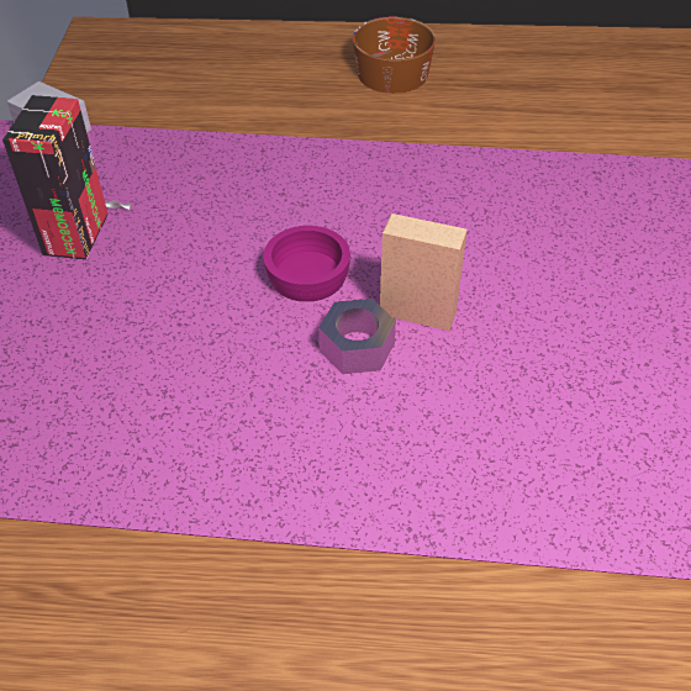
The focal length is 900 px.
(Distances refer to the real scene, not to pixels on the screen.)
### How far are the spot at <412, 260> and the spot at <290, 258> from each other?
10 cm

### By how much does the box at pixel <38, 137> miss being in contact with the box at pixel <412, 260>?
19 cm

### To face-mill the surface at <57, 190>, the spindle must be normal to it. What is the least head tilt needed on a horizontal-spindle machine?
0°

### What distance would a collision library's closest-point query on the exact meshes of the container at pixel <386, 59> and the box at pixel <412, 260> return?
22 cm

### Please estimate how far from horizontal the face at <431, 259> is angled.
90°

